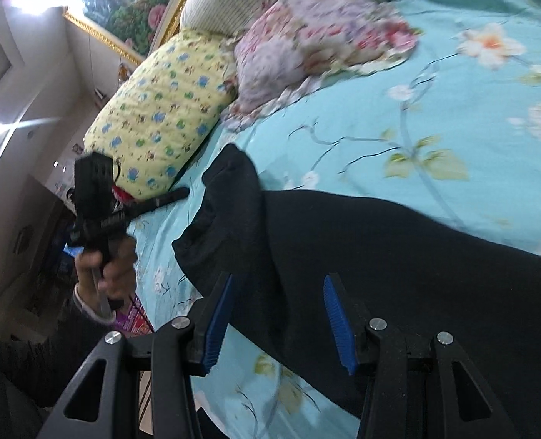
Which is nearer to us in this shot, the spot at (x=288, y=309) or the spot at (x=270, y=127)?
the spot at (x=288, y=309)
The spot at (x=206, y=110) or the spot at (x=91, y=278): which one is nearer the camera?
the spot at (x=91, y=278)
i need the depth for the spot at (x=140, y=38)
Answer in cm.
88.3 cm
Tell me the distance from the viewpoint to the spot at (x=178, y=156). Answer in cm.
57.0 cm
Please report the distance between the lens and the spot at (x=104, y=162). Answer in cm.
25.6 cm
